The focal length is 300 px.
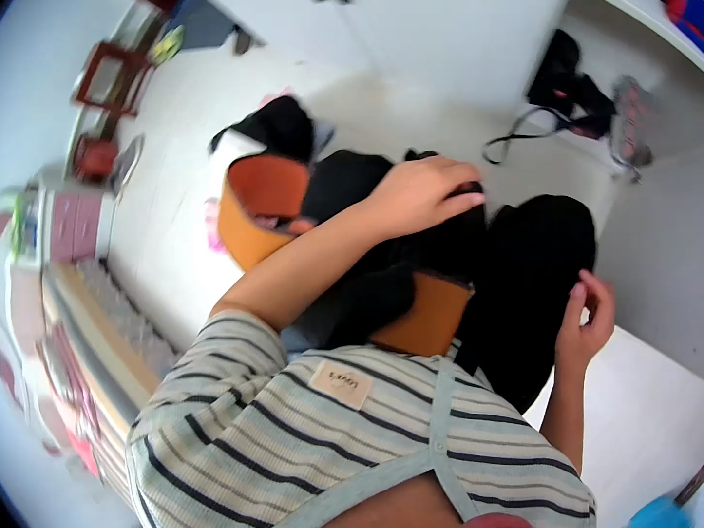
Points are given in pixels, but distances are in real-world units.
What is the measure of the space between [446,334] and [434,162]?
217 mm

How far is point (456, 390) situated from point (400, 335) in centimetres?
15.3

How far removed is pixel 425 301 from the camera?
375 millimetres

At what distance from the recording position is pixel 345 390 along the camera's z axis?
0.205 meters

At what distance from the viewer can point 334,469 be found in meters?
0.157

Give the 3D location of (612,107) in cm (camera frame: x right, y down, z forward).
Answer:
(62.7, -39.2, 44.5)

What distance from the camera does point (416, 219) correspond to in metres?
0.288

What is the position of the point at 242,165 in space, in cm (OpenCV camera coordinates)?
(-18.3, -15.6, 44.7)

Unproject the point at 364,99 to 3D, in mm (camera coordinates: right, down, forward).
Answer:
(23, -476, 775)

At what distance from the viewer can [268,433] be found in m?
0.162

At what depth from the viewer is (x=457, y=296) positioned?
0.373 meters

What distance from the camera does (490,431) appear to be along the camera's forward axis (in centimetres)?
18.8

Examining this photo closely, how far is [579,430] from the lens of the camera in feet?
0.850

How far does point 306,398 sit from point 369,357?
0.238 feet

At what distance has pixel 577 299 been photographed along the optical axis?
0.237 metres
